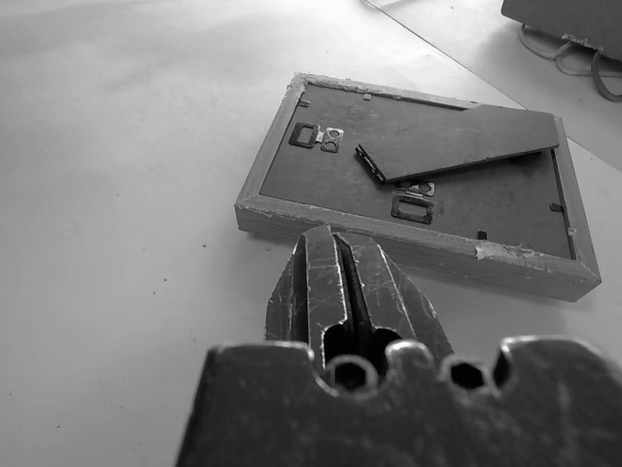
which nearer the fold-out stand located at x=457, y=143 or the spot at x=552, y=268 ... The spot at x=552, y=268.
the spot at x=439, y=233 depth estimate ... 17.0 cm.
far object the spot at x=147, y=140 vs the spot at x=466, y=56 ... The spot at x=466, y=56.
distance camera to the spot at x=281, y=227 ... 17.2 cm.
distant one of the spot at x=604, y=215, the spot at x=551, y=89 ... The spot at x=551, y=89.
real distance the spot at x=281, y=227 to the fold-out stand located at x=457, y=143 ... 10.6 cm.
